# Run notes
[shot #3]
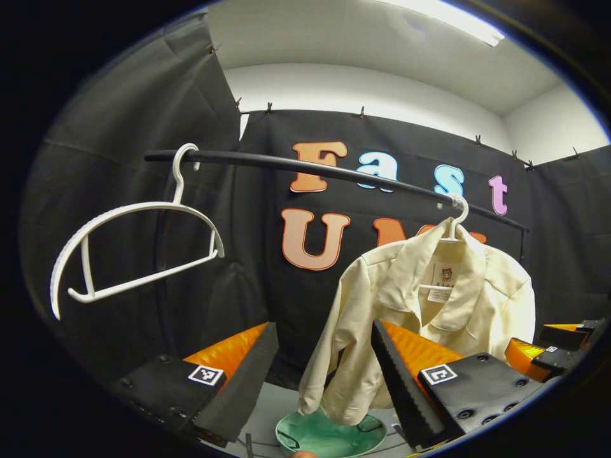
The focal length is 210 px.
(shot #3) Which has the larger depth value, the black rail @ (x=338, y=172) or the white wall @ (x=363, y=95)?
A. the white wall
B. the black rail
A.

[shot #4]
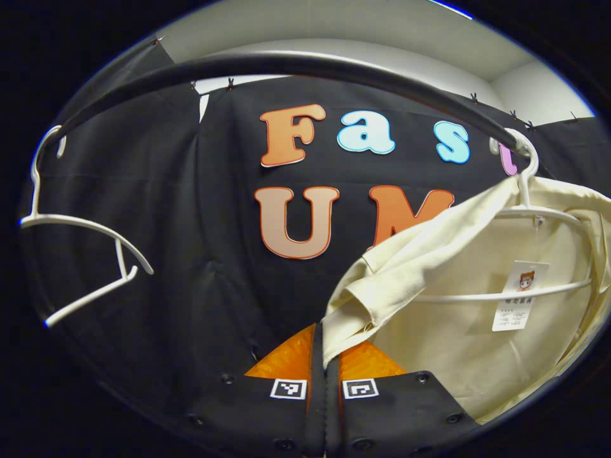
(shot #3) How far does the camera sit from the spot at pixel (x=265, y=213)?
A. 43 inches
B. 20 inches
A.

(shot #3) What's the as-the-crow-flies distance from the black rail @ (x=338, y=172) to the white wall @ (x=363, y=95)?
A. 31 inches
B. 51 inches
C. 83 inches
B.

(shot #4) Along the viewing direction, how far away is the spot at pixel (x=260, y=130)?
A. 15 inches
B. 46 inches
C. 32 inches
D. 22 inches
C.

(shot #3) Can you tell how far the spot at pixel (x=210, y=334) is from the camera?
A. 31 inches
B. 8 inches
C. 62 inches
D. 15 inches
A.

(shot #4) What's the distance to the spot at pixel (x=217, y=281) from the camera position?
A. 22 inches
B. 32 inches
B.

